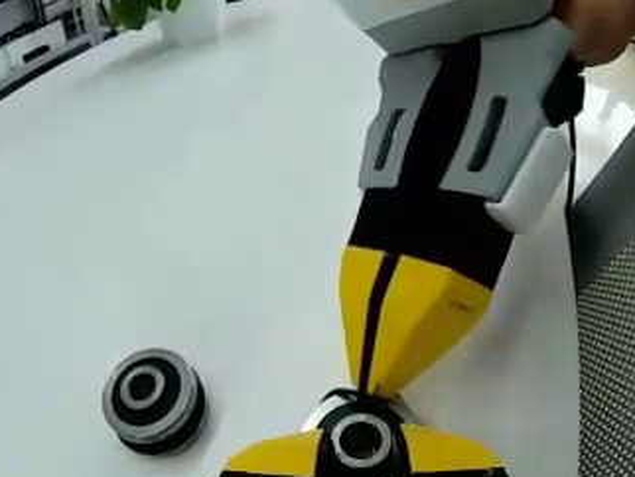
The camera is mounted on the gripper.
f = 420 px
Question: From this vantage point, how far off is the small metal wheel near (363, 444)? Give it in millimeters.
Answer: around 129 millimeters

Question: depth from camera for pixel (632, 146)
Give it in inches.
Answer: around 7.2 inches

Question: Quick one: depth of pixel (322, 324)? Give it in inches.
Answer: around 7.3 inches

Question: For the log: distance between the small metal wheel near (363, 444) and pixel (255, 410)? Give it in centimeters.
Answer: around 4.8 centimeters

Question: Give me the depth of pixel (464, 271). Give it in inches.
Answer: around 4.4 inches

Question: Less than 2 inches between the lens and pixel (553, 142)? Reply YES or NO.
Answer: NO

